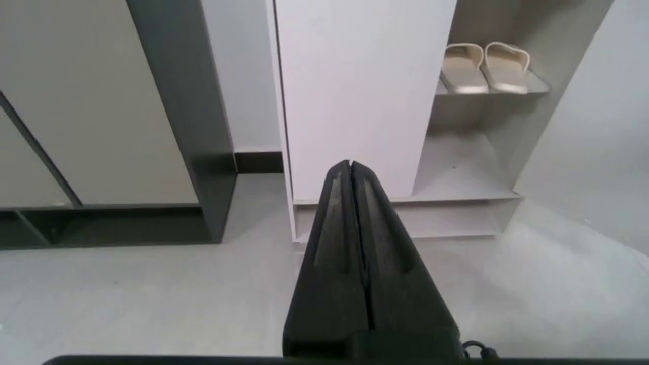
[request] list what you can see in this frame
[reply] A white cabinet with open shelves, a pair of cream slippers, a grey cabinet with light panels, a pale floor and the black gripper.
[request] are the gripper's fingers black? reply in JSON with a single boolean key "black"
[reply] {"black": true}
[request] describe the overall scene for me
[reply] The camera looks past a black gripper at furniture standing on a pale, glossy floor. A dark grey unit with light panels is on the left, and a white cabinet with a flat door panel and open shelving is in the middle and to the right. A pair of light-coloured slippers sits on one of the open shelves.
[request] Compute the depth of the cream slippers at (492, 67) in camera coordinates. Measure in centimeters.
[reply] Somewhere near 61.3 centimetres.
